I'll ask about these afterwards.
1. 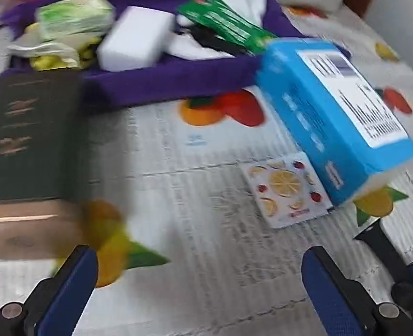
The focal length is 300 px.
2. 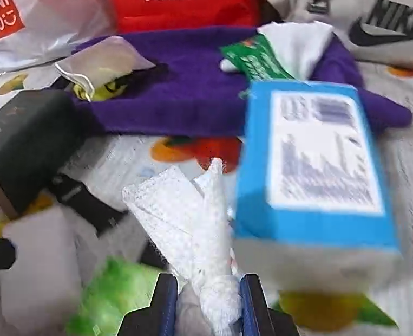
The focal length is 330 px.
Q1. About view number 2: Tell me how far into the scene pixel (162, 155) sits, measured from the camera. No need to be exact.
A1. 0.30 m

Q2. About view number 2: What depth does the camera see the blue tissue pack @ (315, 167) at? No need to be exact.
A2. 0.19 m

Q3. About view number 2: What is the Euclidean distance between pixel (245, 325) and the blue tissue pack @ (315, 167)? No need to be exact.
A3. 0.12 m

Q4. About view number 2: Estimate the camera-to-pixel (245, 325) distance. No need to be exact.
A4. 0.09 m

